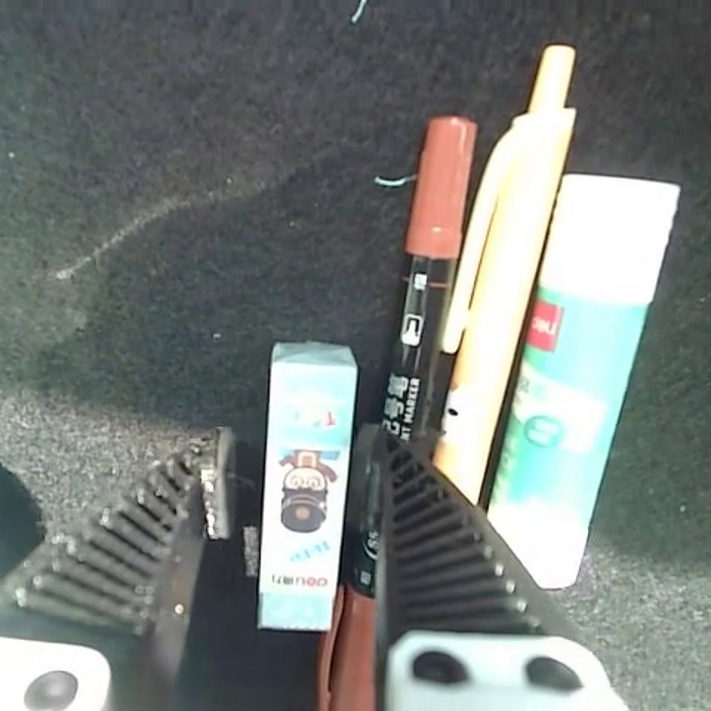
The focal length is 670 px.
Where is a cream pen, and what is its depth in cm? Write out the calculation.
Pixel: (514, 280)
Edges: (460, 259), (535, 278)
Apparent size = sqrt((535 - 460)^2 + (278 - 259)^2) = 77 px
Real size ≈ 1.5 cm
Depth = focal length * real size / apparent size = 670 * 1.5 / 77 = 13.1 cm
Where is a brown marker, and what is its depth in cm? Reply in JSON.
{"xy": [431, 254], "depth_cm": 13.1}
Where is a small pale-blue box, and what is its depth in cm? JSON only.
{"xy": [307, 430], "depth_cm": 12.8}
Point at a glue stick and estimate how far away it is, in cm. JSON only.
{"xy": [572, 384], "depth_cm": 13.2}
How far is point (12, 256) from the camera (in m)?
0.139
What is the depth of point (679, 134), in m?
0.131
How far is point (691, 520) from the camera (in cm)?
15.4
